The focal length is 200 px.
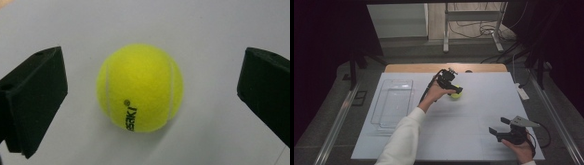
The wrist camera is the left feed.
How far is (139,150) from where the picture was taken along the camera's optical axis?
172 mm

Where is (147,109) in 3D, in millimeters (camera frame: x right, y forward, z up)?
(1, 128, -17)

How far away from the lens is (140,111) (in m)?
0.128

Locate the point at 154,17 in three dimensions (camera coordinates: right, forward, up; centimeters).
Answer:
(1.0, 21.7, 7.1)

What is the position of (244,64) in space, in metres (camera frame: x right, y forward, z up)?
(0.045, 0.092, 0.008)

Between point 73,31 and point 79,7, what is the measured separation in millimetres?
31

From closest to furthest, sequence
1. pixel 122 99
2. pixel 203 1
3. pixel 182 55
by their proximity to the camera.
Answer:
1. pixel 122 99
2. pixel 182 55
3. pixel 203 1

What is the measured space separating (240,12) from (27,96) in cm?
23.8

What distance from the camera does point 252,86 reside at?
0.089 metres

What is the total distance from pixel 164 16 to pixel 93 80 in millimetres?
104

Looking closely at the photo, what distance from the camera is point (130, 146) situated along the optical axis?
0.565 ft

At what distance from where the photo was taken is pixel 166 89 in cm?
13.0

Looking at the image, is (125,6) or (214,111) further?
(125,6)

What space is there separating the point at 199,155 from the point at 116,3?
174 millimetres

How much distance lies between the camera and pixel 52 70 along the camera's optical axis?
3.26 inches

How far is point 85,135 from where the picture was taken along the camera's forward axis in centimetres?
17.1

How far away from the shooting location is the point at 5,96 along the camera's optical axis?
6.0 centimetres

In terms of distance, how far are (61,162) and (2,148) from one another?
0.165 feet

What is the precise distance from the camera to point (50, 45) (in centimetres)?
19.5

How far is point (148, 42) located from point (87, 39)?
2.42 inches

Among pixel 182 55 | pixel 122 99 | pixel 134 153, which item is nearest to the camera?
pixel 122 99

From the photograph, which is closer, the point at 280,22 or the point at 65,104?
the point at 65,104

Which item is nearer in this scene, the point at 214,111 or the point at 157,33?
the point at 214,111
